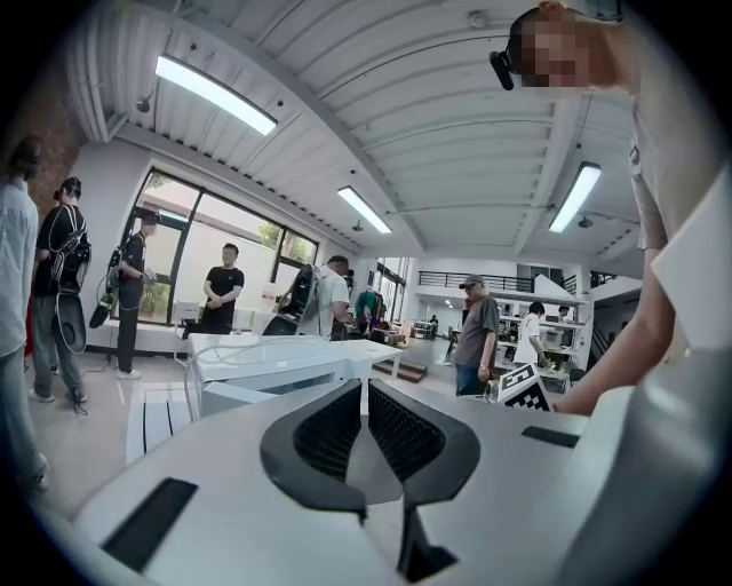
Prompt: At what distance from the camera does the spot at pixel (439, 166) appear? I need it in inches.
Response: 65.3

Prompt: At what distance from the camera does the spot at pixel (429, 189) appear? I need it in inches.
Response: 82.8

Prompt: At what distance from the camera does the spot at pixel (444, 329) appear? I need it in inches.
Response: 193.3

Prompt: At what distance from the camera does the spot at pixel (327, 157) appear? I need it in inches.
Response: 70.7

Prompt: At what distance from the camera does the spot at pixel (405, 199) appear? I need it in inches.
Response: 96.1

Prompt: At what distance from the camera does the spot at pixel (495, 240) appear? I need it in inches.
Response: 116.4

